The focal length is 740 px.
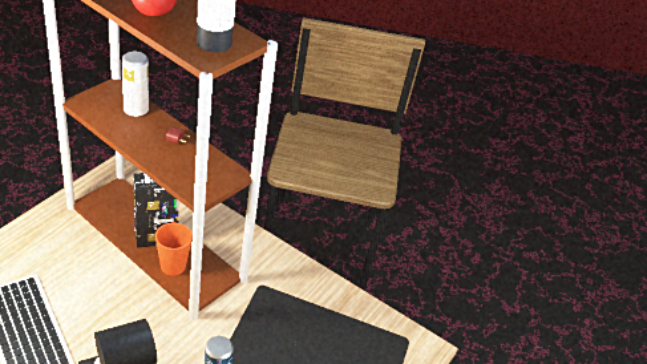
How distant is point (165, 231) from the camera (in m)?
1.620

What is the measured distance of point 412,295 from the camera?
282.9cm

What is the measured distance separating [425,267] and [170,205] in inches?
60.83

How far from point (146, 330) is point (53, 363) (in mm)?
506

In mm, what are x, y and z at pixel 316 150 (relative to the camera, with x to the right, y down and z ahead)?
(-24, -111, 2652)

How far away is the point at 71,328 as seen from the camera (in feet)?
4.926

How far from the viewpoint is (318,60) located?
2.639m

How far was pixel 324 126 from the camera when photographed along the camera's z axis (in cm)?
276.4

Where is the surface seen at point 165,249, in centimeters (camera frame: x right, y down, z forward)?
(-33.8, 14.4, 156.4)

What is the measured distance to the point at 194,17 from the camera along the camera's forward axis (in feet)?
4.267

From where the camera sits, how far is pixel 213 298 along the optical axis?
1.607 m

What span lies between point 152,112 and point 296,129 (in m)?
1.187

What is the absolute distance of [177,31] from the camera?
1.260 meters
